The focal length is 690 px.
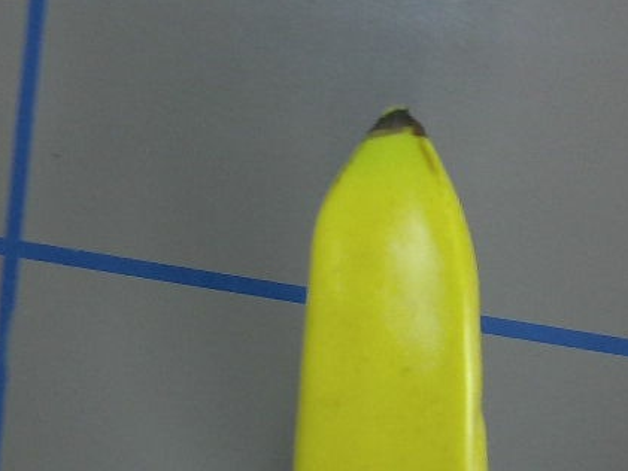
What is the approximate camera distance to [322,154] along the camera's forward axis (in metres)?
0.396

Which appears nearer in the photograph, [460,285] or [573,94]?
[460,285]

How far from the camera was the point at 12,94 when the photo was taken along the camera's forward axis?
401mm

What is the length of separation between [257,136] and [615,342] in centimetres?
23.8

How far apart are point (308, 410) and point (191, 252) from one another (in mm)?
272

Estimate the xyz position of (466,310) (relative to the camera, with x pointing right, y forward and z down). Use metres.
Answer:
(0.030, 0.133, 0.015)

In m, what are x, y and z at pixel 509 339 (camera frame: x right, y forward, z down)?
(0.113, 0.393, 0.060)

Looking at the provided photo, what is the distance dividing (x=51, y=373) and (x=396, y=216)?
32.6 cm

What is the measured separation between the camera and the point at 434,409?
0.125 m

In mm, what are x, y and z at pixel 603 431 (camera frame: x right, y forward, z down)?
(168, 391, 114)

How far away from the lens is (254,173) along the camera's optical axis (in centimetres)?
39.7

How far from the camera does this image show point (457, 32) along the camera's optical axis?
39.3cm

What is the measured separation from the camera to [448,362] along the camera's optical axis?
0.127 metres

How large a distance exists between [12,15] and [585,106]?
0.328 metres

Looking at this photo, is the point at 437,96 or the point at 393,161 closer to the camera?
the point at 393,161

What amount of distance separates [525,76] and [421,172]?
27.9cm

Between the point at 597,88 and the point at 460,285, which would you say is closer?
the point at 460,285

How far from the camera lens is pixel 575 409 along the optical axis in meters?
0.392

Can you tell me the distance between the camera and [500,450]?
393 mm

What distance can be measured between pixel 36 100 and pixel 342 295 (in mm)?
324

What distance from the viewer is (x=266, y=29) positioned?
39.6cm
